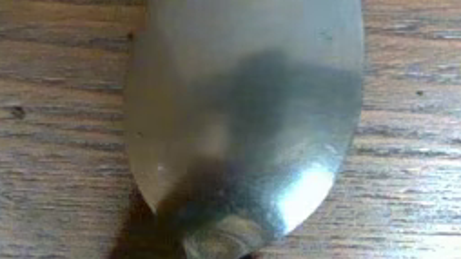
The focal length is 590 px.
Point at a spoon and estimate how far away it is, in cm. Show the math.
Position in the image: (245, 80)
Edges: (127, 149), (347, 149)
Apparent span = 347 - 127 = 220 px
True span ≈ 2.8 cm
Distance from the camera = focal length * true span / apparent span = 590 * 2.8 / 220 = 7.5 cm
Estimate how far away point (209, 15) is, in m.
0.070
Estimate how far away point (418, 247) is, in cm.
9.4
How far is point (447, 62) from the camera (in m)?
0.082
